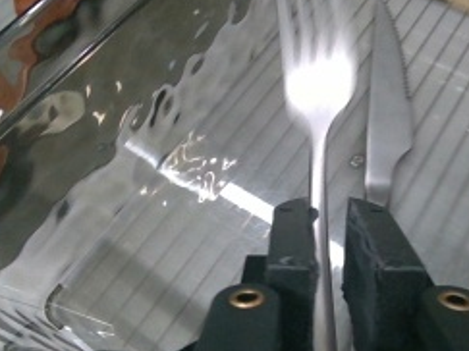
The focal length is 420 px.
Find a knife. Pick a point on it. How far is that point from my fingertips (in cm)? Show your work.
Where the fingertips would meet: pixel (318, 225), depth ≈ 11.2 cm
Knife: pixel (388, 137), depth ≈ 19.1 cm
Ahead = object depth - fingertip depth = 19.1 - 11.2 = 7.9 cm
Right of the fingertips ≈ 3.8 cm
Down from the fingertips ≈ -3.5 cm
Total distance = √(ahead² + right² + down²) = √(7.9² + 3.8² + (-3.5)²) = 9.4 cm
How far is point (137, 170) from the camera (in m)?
0.181
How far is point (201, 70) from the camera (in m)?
0.183
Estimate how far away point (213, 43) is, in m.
0.179
